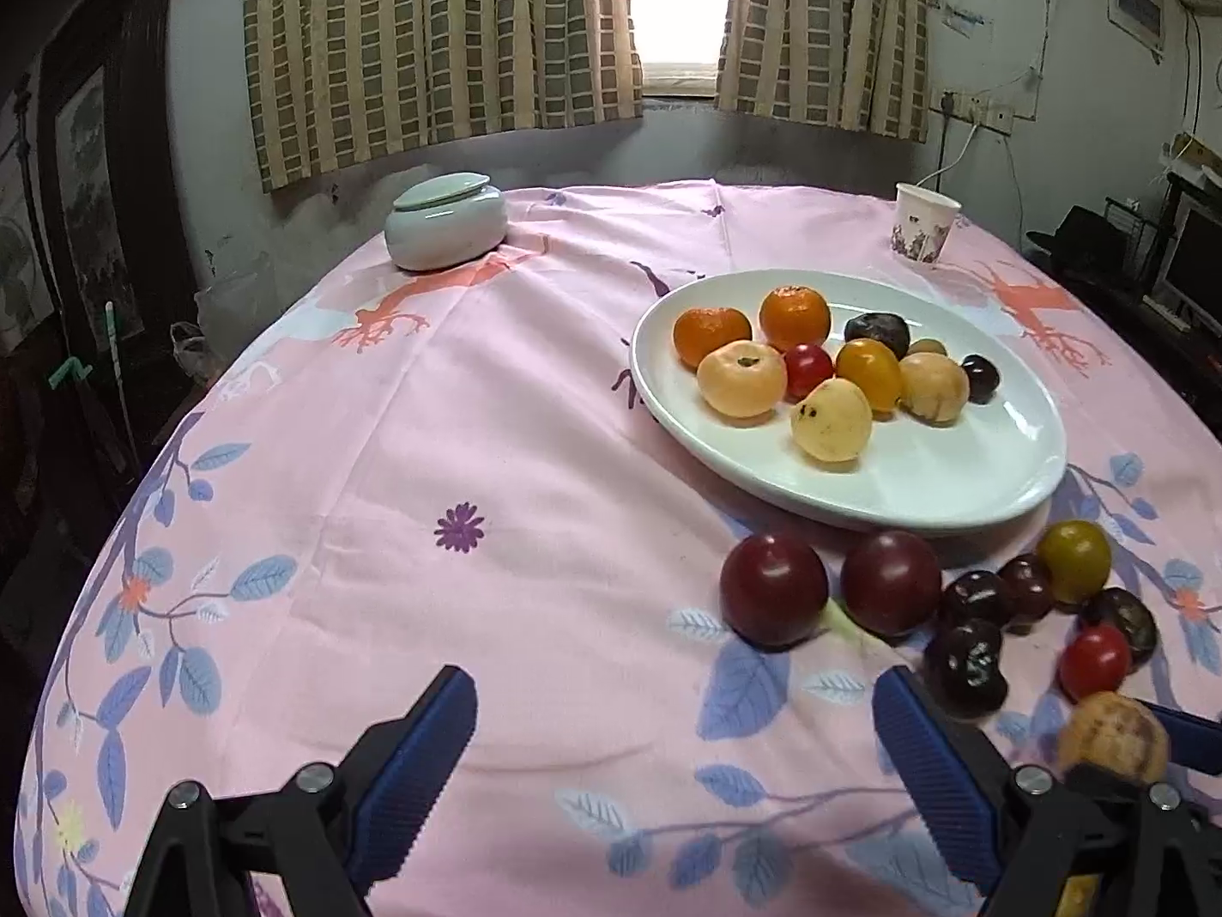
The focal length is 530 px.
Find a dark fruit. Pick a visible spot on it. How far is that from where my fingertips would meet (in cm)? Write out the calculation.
Where the fingertips would meet: pixel (672, 660), depth: about 13.1 cm
Dark fruit: pixel (775, 587), depth: about 17.6 cm
Forward = object depth - fingertip depth = 17.6 - 13.1 = 4.5 cm
Right of the fingertips: about 3.5 cm
Down from the fingertips: about -1.3 cm
Total distance = sqrt(forward^2 + right^2 + down^2) = sqrt(4.5^2 + 3.5^2 + (-1.3)^2) = 5.8 cm
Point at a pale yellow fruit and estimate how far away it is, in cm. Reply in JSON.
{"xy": [832, 425], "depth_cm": 23.6}
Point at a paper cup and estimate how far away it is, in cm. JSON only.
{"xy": [922, 223], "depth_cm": 43.4}
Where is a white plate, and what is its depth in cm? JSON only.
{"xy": [980, 471], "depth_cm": 25.1}
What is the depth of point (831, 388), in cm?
23.6
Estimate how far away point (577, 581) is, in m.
0.210
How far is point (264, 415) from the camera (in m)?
0.288
